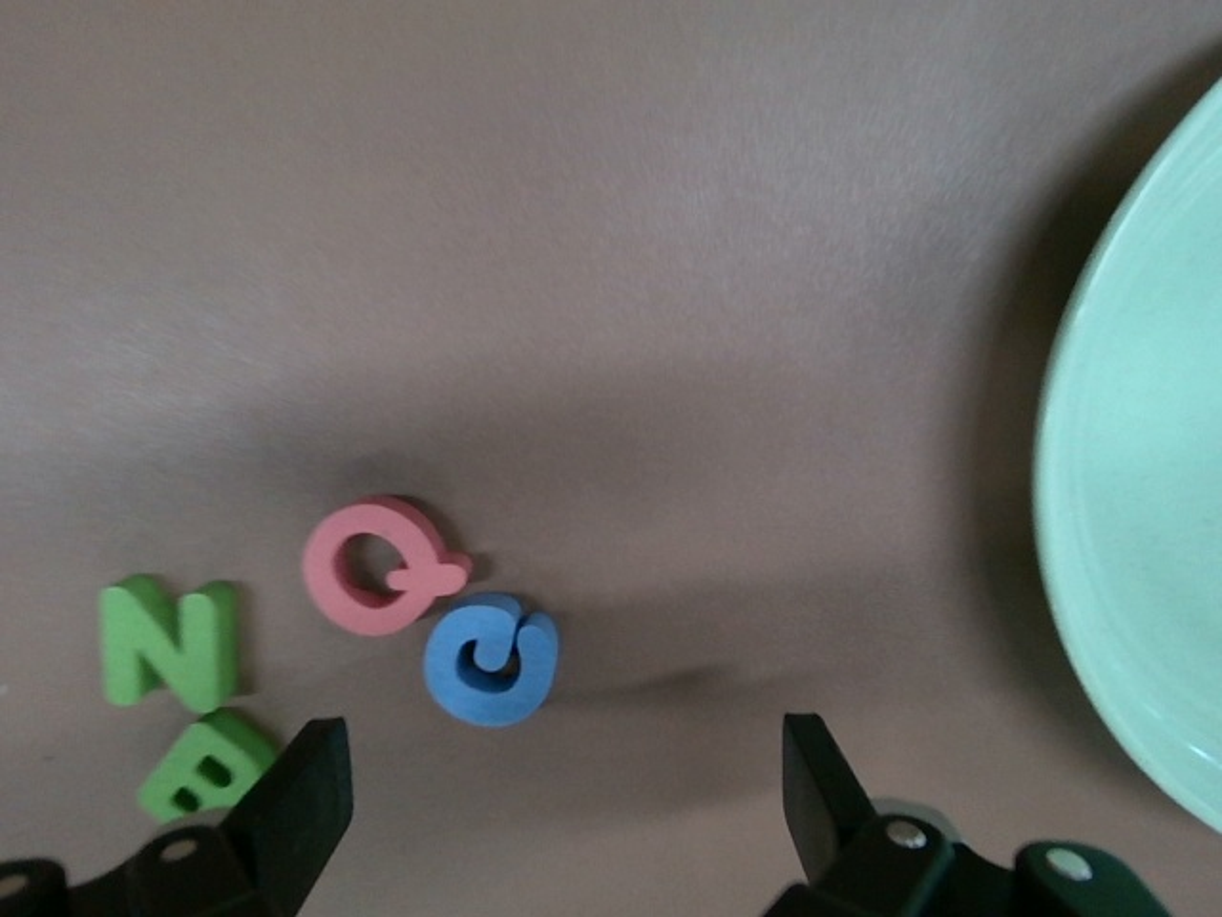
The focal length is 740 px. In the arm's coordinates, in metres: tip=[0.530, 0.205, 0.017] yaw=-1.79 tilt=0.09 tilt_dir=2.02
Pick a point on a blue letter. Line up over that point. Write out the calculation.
Blue letter: at (491, 660)
Where the gripper would land: (577, 684)
Error right in the image ~ -0.020 m
Error up in the image ~ 0.010 m
Image right, in the arm's axes = (cos(yaw), sin(yaw)) = (cos(-1.79), sin(-1.79)) = (-0.217, -0.976)
Image up, in the arm's axes = (-sin(yaw), cos(yaw)) = (0.976, -0.217)
Move = error right * image right + error up * image up = -0.020 * (-0.217, -0.976) + 0.010 * (0.976, -0.217) = (0.014, 0.017) m
New position = tip + move = (0.530, 0.205) + (0.014, 0.017) = (0.544, 0.222) m
Distance to move = sqrt(0.014**2 + 0.017**2) = 0.022 m
Already lined up (within 0.02 m)? 0.022 >= 0.02, so no
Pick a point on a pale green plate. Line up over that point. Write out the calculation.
Pale green plate: at (1144, 572)
Where the gripper would land: (577, 684)
Error right in the image ~ 0.132 m
Error up in the image ~ 0.033 m
Image right, in the arm's axes = (cos(yaw), sin(yaw)) = (cos(-1.79), sin(-1.79)) = (-0.217, -0.976)
Image up, in the arm's axes = (-sin(yaw), cos(yaw)) = (0.976, -0.217)
Move = error right * image right + error up * image up = 0.132 * (-0.217, -0.976) + 0.033 * (0.976, -0.217) = (0.004, -0.136) m
New position = tip + move = (0.530, 0.205) + (0.004, -0.136) = (0.534, 0.069) m
Distance to move = sqrt(0.004**2 + (-0.136)**2) = 0.136 m
Already lined up (within 0.02 m)? 0.136 >= 0.02, so no
